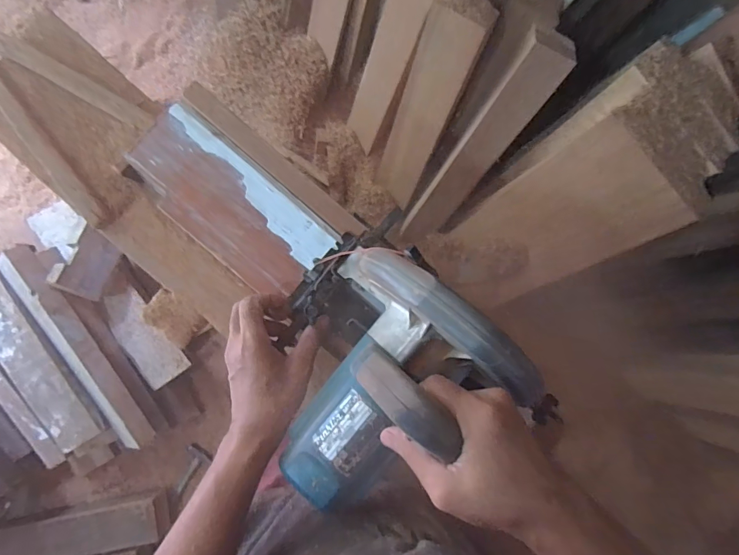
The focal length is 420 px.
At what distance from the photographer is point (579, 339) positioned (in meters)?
1.180

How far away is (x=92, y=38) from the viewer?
1163mm

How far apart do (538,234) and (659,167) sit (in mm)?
244

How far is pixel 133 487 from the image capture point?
118.6 cm

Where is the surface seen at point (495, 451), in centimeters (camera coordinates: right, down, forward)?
(8.6, 11.9, 28.7)

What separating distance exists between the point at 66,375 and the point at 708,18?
1.492 m

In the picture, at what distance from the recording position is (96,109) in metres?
0.501

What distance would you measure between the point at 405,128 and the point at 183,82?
0.670 meters

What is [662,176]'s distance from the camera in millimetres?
651

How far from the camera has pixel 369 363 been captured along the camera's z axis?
0.337 meters

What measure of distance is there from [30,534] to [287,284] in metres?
1.188

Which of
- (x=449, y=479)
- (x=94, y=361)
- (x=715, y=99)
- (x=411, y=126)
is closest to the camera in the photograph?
(x=449, y=479)

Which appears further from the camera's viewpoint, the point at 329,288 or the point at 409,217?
the point at 409,217

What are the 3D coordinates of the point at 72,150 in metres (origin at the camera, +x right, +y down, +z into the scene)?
(-0.355, -0.151, 0.500)

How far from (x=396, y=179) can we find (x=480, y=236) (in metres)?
0.237

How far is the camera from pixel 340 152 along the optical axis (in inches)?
41.34

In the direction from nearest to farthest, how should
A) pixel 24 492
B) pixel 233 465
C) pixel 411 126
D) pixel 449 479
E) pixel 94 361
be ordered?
pixel 449 479 → pixel 233 465 → pixel 411 126 → pixel 94 361 → pixel 24 492

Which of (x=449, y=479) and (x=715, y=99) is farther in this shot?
(x=715, y=99)

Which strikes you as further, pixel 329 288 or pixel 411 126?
pixel 411 126

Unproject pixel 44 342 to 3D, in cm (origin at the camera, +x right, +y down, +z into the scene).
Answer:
(-77.4, 15.5, 99.8)

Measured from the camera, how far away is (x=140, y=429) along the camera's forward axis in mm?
1024

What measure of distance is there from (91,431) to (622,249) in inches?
49.03

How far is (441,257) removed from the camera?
1.025 meters
